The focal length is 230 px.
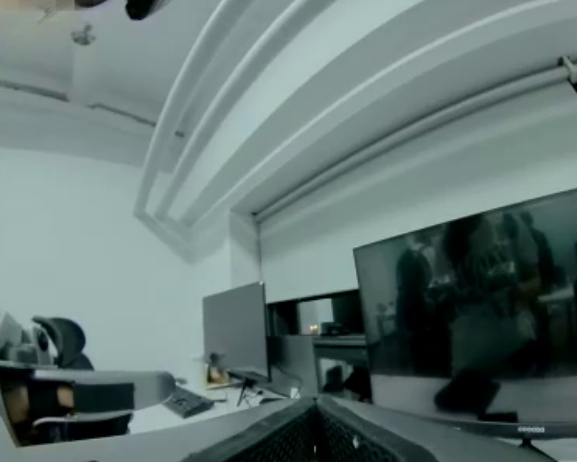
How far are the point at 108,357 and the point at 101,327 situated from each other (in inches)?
8.58

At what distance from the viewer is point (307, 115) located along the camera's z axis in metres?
1.08

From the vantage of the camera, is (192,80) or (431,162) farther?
(192,80)

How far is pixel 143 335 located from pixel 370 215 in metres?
1.78

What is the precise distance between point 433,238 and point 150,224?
6.919ft

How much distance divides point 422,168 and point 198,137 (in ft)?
3.51

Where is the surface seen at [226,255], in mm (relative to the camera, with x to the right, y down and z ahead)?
(-387, 146, 1444)

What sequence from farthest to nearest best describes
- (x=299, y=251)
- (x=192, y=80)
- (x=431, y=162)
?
(x=299, y=251), (x=192, y=80), (x=431, y=162)

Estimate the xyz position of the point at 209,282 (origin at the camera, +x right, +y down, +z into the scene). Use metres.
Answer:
(-0.569, 0.348, 1.612)

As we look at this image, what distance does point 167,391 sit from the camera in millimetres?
135

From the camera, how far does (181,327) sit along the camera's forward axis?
173.4 centimetres

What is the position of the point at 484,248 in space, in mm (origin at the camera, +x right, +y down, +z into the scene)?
(296, 12, 289)

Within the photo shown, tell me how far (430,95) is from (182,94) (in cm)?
95.7

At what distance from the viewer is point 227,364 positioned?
35.68 inches

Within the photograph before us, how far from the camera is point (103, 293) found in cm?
149.1

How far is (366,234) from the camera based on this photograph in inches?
37.30

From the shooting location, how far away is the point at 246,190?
1372mm

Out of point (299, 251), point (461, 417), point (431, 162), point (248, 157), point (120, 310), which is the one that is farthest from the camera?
point (120, 310)

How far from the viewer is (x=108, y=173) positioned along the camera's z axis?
182.7 centimetres

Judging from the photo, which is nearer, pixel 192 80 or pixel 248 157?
pixel 192 80

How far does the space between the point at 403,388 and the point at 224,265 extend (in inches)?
50.13

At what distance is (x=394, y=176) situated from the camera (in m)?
0.90
